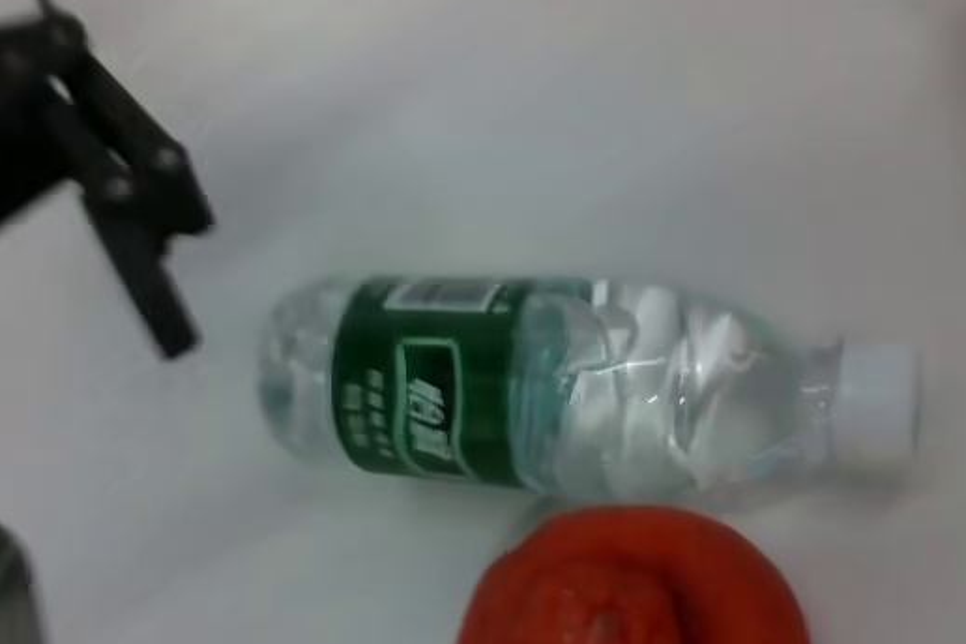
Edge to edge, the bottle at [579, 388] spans 5.8 cm.
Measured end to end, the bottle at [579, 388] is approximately 17.6 cm.
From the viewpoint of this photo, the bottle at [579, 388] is 28.1 cm away.
